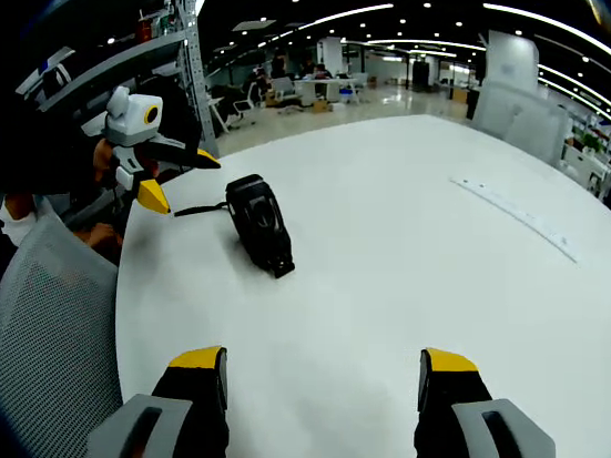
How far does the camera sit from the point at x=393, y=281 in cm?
22.1 cm
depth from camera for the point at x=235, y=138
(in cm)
289.9 cm
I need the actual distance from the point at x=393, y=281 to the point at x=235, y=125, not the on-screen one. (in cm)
364.9 cm
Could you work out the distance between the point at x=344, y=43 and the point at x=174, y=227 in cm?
621.5 cm
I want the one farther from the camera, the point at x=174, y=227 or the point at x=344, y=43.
the point at x=344, y=43
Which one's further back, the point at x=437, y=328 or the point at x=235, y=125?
the point at x=235, y=125
